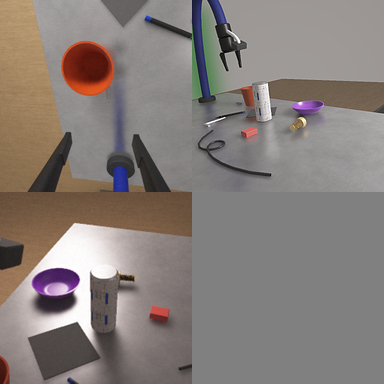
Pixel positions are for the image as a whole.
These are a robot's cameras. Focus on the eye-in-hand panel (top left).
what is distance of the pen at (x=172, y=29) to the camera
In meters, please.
about 0.191 meters
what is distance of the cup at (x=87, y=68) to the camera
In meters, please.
about 0.253 meters
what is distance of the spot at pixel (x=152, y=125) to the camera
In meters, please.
about 0.283 meters
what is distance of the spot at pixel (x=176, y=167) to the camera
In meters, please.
about 0.325 meters
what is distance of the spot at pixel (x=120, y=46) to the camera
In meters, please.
about 0.226 meters
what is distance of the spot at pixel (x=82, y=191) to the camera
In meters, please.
about 1.795 meters
